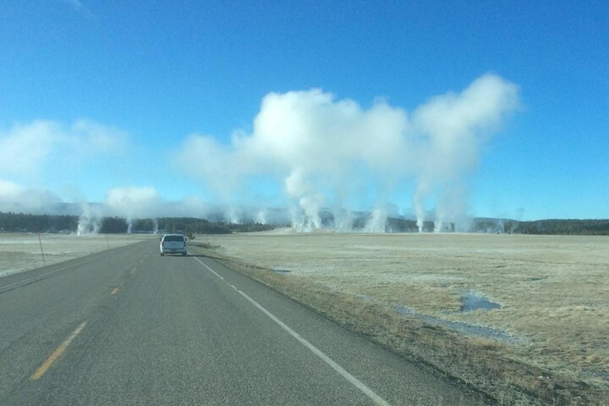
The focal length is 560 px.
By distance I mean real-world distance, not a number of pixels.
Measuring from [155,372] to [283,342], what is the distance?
2.87 meters

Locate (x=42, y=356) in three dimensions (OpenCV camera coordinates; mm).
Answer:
(-4238, 2474, 9070)

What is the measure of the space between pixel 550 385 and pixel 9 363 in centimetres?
827

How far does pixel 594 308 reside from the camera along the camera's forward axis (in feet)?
61.4

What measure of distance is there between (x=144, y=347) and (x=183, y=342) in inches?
29.3

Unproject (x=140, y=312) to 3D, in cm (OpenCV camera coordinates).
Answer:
(-414, 278, 1420)

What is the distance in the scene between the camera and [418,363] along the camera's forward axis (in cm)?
902

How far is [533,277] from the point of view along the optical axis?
30219 millimetres

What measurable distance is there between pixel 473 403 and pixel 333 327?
225 inches

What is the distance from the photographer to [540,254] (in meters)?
56.1

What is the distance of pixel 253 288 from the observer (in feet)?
70.1

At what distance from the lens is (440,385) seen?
297 inches

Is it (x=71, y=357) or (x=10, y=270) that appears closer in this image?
(x=71, y=357)

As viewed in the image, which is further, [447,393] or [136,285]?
[136,285]

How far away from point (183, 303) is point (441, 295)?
10.8 metres

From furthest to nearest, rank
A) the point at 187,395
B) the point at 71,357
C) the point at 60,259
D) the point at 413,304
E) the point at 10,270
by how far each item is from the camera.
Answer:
the point at 60,259, the point at 10,270, the point at 413,304, the point at 71,357, the point at 187,395

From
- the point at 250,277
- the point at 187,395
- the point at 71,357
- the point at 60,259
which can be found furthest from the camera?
the point at 60,259

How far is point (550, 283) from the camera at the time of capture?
27156mm

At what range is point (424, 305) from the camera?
19.4 meters

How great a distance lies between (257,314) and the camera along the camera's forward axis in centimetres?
1394

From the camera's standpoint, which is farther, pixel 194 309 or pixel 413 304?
pixel 413 304

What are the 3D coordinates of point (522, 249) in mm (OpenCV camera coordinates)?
(26822, 5701, 68875)

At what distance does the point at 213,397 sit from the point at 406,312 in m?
11.6
